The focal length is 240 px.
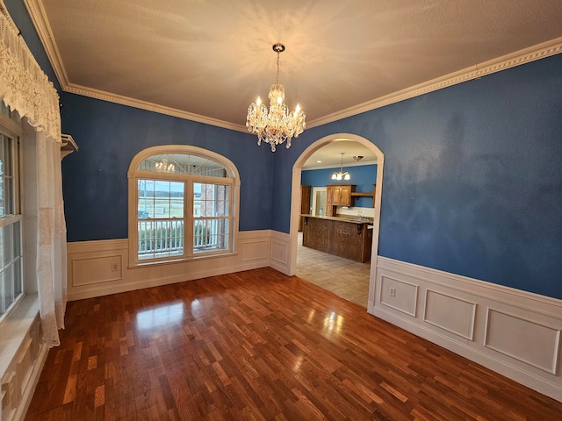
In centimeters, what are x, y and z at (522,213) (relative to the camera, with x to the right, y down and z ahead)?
(218, 3, 216)

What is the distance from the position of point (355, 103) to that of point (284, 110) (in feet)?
5.08

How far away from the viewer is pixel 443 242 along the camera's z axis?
8.71ft

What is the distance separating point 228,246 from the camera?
482 centimetres

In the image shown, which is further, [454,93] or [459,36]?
[454,93]

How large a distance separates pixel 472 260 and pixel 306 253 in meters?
4.54

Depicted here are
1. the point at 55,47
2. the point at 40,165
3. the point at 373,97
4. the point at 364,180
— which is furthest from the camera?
the point at 364,180

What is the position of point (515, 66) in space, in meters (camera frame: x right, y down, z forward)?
(2.15, -1.32, 2.19)

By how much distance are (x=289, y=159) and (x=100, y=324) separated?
381 centimetres

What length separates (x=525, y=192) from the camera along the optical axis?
2.14 meters

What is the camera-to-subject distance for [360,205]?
8.70 m

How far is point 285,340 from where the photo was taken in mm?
2592

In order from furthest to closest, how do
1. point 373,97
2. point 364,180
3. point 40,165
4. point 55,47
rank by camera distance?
point 364,180, point 373,97, point 55,47, point 40,165

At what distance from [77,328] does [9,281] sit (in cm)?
101

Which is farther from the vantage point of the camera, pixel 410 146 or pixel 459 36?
pixel 410 146

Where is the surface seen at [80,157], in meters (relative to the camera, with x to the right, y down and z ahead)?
(-2.75, -0.73, 3.27)

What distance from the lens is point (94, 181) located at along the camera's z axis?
11.1 ft

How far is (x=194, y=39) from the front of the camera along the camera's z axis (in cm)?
211

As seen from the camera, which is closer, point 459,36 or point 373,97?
point 459,36

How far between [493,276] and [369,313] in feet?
4.96

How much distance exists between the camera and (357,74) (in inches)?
102

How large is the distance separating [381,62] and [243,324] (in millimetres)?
3229

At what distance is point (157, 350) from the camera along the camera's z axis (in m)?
2.35
